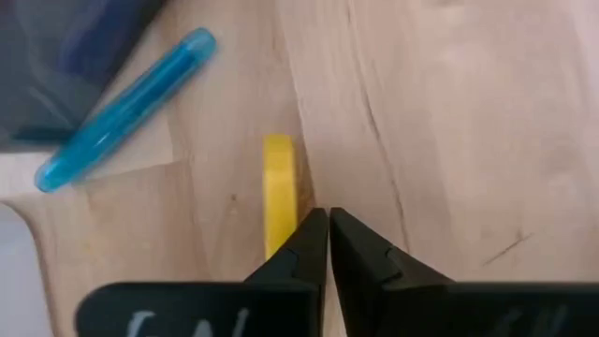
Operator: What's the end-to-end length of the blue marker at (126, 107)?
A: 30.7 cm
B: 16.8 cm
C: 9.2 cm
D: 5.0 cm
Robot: C
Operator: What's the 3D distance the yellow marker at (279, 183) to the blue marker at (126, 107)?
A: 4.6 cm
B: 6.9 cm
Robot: B
